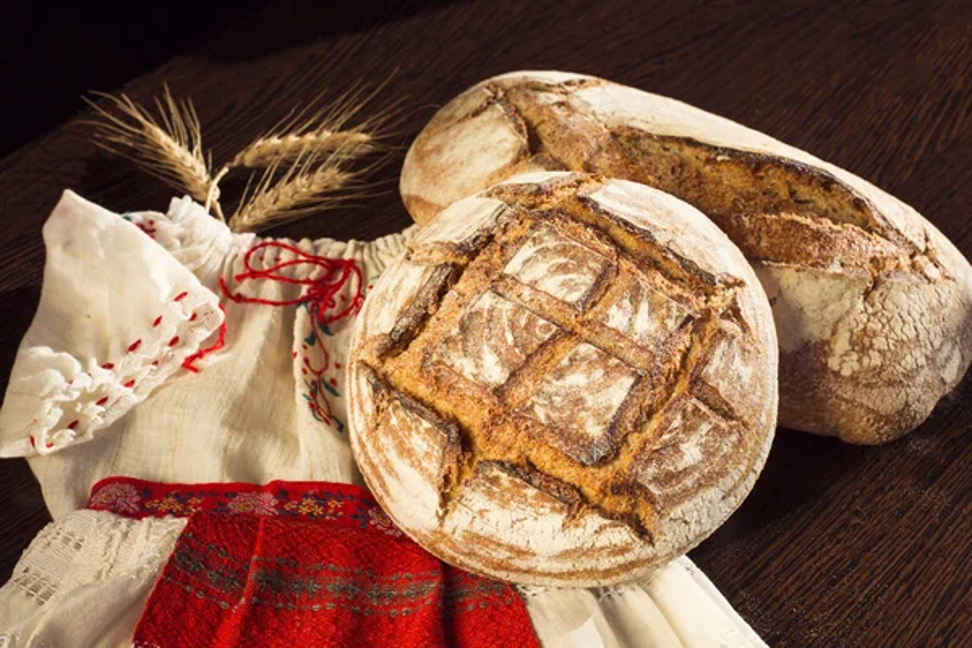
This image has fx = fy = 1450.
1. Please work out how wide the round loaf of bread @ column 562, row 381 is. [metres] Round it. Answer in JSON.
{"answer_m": 0.22}
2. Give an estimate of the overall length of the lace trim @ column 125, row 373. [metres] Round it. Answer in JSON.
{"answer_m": 0.14}
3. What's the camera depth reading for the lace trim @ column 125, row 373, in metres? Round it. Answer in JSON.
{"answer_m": 0.83}
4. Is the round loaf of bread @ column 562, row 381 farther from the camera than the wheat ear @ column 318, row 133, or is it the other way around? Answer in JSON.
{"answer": "wheat ear"}
